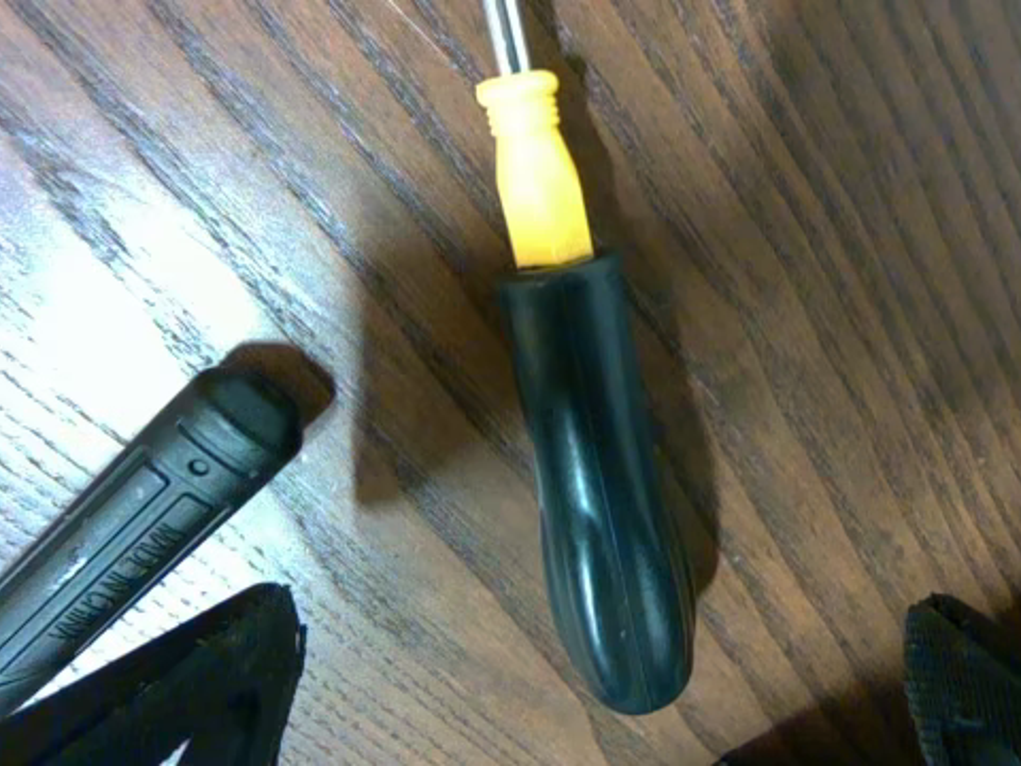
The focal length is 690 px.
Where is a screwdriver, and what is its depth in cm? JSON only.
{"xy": [617, 573], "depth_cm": 10.2}
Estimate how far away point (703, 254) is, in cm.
10.8
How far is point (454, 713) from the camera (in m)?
0.131
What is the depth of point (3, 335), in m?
0.096
